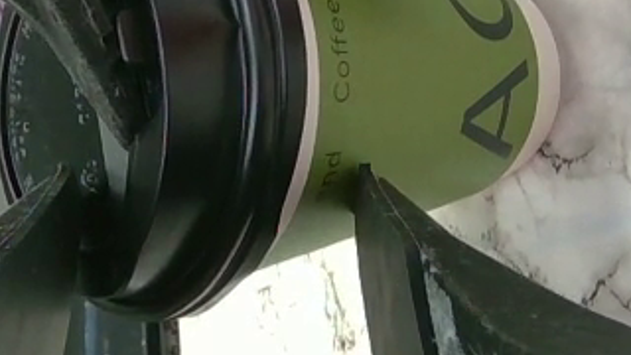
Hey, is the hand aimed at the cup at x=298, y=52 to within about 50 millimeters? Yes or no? Yes.
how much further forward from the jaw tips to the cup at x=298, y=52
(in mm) About 9 millimeters.
